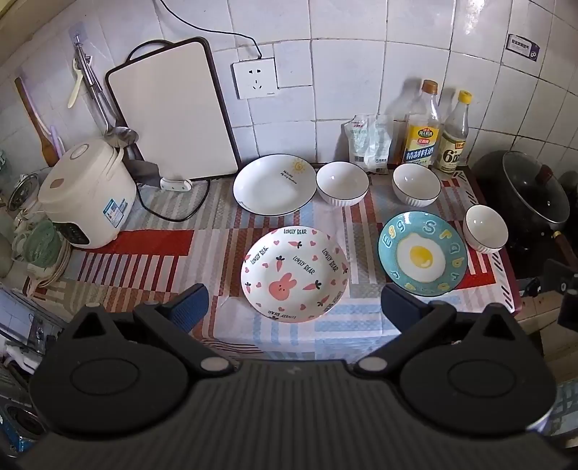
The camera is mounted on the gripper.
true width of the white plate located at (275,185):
199 millimeters.
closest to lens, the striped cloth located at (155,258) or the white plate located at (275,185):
The striped cloth.
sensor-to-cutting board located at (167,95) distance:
516 millimeters.
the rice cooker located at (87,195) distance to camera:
485 millimeters.
